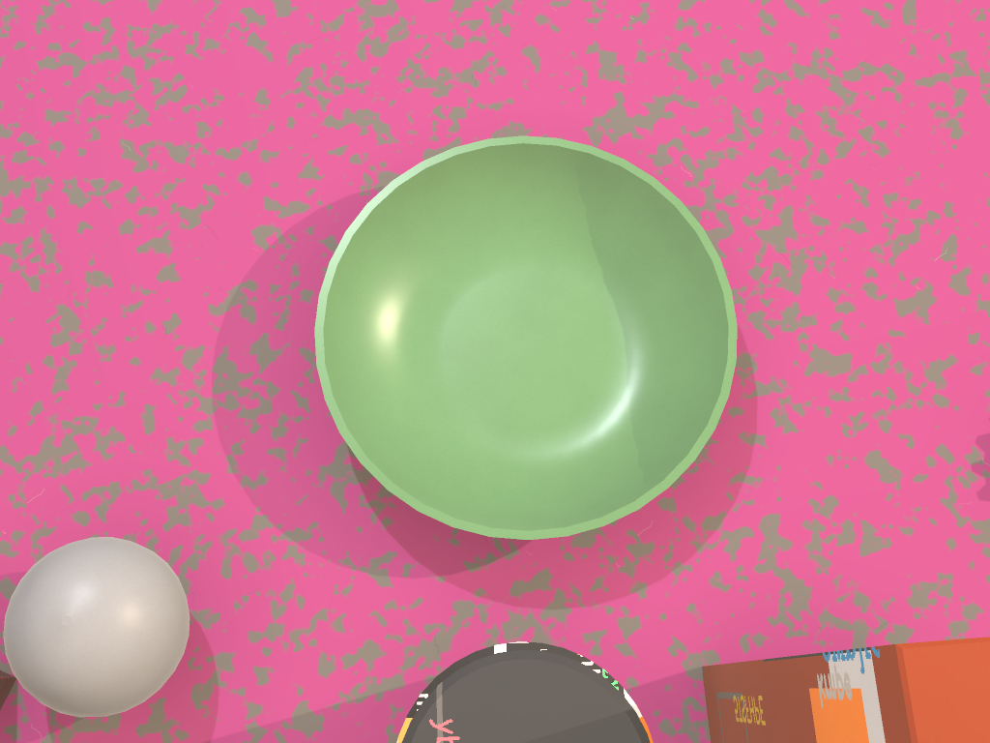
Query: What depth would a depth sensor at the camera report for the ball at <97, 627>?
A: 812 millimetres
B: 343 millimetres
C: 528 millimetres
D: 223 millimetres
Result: B
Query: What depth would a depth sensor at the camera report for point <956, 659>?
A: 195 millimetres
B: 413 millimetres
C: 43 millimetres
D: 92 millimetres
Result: A
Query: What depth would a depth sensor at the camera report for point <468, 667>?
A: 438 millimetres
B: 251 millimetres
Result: B
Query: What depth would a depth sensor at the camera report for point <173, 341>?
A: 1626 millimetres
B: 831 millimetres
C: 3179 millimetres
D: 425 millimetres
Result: D
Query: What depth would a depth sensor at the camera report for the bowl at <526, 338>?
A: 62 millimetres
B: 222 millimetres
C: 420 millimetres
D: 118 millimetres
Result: C
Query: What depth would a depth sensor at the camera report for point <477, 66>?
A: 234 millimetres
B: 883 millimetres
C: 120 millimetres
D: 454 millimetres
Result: D
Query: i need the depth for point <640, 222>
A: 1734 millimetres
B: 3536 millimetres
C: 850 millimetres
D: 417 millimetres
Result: D
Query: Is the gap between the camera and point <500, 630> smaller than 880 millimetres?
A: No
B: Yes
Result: B
